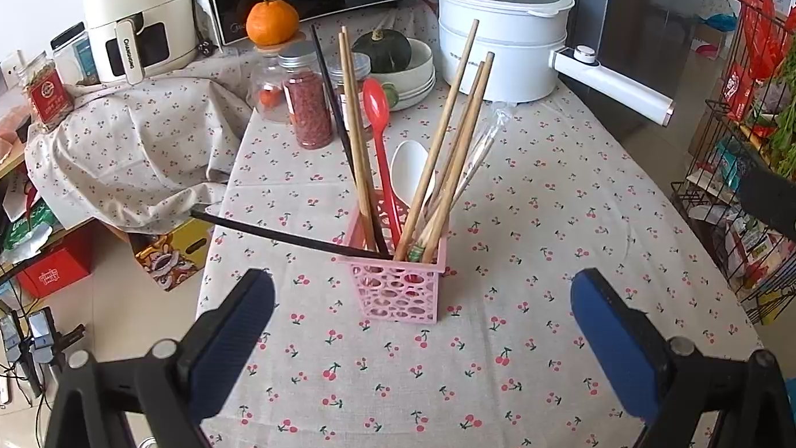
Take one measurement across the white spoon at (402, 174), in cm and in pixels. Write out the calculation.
True span: about 4.7 cm
Edge pixels: (395, 195), (416, 141)
Apparent span = sqrt((416 - 395)^2 + (195 - 141)^2) = 58 px
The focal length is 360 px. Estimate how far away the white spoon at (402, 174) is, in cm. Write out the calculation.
Distance from the camera = focal length * true span / apparent span = 360 * 4.7 / 58 = 29.2 cm
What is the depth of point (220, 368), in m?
0.068
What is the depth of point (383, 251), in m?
0.298
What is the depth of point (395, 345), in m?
0.285
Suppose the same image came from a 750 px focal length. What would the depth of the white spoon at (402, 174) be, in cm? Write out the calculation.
Distance from the camera = focal length * true span / apparent span = 750 * 4.7 / 58 = 60.8 cm
